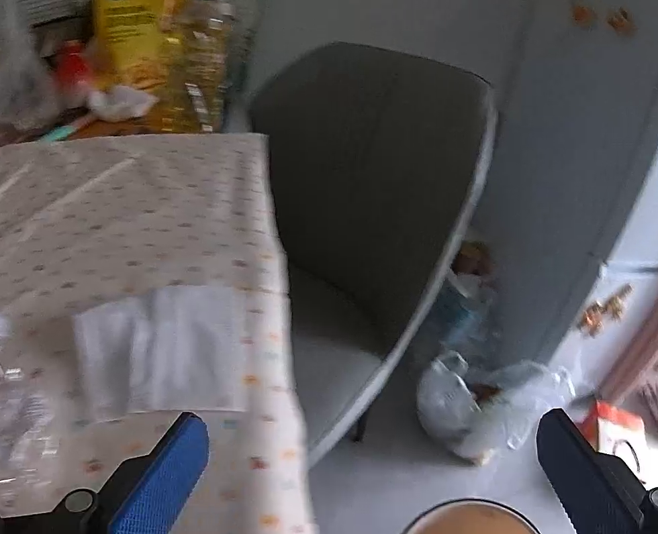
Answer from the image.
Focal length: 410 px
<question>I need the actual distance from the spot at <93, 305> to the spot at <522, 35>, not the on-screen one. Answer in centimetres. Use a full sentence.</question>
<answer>Measured point to point, the spot at <93, 305> and the spot at <522, 35> are 119.7 cm apart.</answer>
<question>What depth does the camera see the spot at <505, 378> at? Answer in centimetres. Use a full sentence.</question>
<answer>The camera sees the spot at <505, 378> at a depth of 95.5 cm.</answer>
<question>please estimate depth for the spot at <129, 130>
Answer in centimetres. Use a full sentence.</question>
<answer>The spot at <129, 130> has a depth from the camera of 59.4 cm.</answer>
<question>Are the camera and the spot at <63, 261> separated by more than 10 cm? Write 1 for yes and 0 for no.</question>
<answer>1</answer>
